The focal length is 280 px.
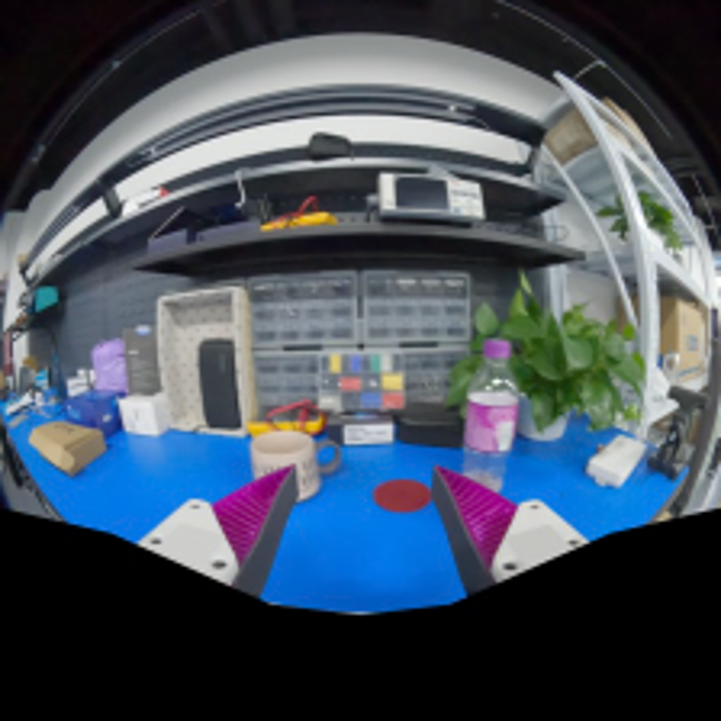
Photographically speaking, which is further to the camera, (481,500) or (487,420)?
(487,420)

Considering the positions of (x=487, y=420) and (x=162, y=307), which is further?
(x=162, y=307)

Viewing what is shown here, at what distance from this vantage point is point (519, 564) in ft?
0.188

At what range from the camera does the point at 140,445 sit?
489 mm

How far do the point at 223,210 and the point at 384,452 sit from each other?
2.459 feet

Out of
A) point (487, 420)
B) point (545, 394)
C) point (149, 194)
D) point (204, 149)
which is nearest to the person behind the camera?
point (487, 420)

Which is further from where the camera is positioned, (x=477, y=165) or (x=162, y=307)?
(x=477, y=165)

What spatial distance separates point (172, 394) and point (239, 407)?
0.717 ft

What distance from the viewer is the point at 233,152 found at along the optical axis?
708 millimetres

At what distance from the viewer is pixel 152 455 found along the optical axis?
0.459 m

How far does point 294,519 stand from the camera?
33.4 cm

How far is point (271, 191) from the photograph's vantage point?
2.205ft

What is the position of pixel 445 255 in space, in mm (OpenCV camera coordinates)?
(251, -310, 777)

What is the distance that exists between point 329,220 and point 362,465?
0.498 metres

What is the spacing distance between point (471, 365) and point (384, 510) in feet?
1.177

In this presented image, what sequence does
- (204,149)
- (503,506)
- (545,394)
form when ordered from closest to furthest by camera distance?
(503,506) → (545,394) → (204,149)

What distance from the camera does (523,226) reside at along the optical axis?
810 mm

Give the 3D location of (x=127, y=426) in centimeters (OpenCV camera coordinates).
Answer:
(-63.6, 18.2, 54.0)

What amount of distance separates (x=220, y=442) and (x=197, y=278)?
56.6 centimetres

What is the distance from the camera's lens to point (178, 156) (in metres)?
0.682

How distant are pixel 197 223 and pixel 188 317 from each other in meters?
0.278

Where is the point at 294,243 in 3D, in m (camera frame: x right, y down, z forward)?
(-0.147, -0.255, 0.569)

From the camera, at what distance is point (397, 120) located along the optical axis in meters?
0.711
